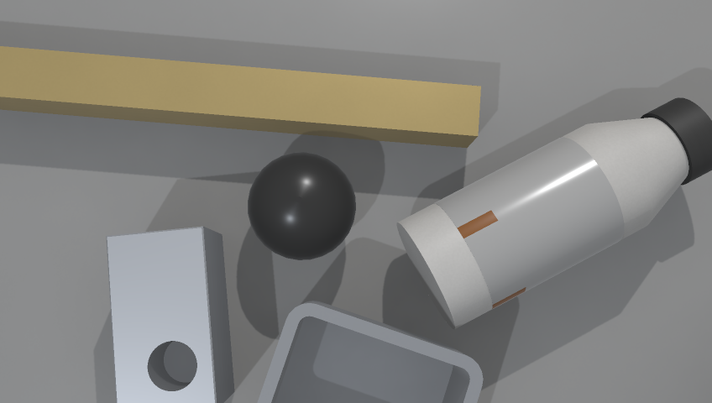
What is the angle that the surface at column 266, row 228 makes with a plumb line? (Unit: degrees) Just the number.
40
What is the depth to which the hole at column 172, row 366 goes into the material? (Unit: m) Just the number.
0.022
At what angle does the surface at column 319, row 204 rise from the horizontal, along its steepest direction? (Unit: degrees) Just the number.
23
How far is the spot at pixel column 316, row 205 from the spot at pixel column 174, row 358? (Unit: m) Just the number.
0.077
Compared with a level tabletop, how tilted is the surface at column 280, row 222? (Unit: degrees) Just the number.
30
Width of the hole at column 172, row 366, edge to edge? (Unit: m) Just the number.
0.016
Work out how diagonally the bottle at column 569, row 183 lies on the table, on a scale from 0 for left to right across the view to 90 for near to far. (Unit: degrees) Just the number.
28
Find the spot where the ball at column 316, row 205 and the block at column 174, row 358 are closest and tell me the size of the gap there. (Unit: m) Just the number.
0.014
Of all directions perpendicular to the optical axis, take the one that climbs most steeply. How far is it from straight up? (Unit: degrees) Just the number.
83
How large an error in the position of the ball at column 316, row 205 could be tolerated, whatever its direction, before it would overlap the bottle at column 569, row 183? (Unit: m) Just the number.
0.016
